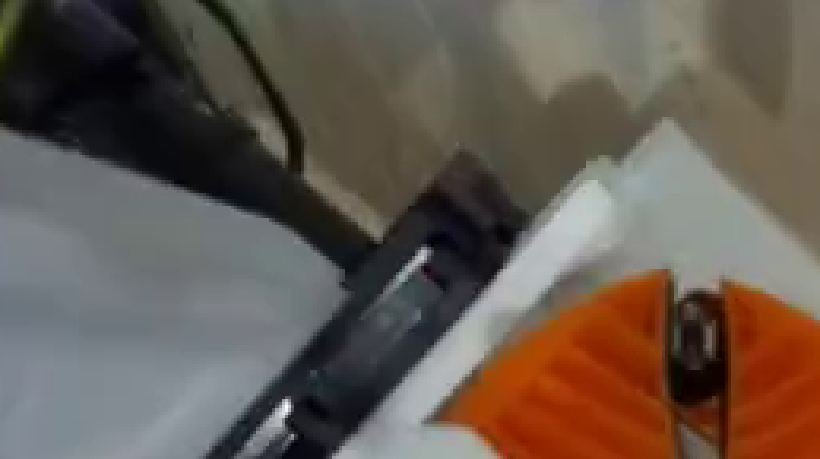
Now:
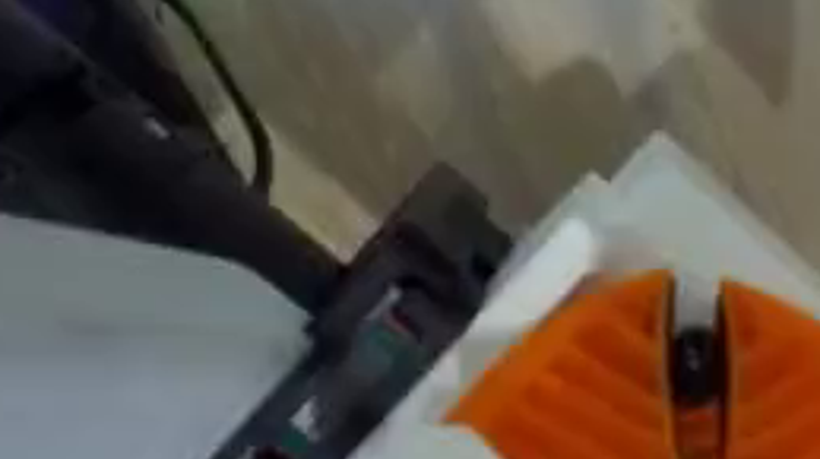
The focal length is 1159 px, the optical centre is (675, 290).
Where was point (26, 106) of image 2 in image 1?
[92, 81]
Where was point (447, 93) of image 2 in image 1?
[461, 108]
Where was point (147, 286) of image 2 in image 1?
[206, 230]
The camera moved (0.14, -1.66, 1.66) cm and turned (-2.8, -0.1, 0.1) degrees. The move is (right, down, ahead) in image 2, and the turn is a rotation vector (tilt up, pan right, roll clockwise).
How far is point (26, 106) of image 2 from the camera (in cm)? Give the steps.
Match in image 1: (92, 81)
Lens distortion: small
With the camera's turn undone = (92, 81) rotated by (2.8, 0.1, -0.1) degrees = (88, 23)
Shift in y = 23 - 106 = -83 px
Pixels from centre = 23 - 290 = -267 px
Depth = (focal length · move down - pixels from centre · move ahead) / shift = (1159 · (-1.66) - (-267) · 1.66) / (-83) = (-1923.94 - (-443.22)) / (-83) = -1480.72 / (-83) = 17.8 cm
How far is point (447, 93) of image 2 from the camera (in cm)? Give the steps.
Match in image 1: (461, 108)
Lens distortion: small
With the camera's turn undone = (461, 108) rotated by (2.8, 0.1, -0.1) degrees = (461, 50)
Shift in y = 50 - 93 = -43 px
Pixels from centre = 50 - 290 = -240 px
Depth = (focal length · move down - pixels from centre · move ahead) / shift = (1159 · (-1.66) - (-240) · 1.66) / (-43) = (-1923.94 - (-398.4)) / (-43) = -1525.54 / (-43) = 35.5 cm
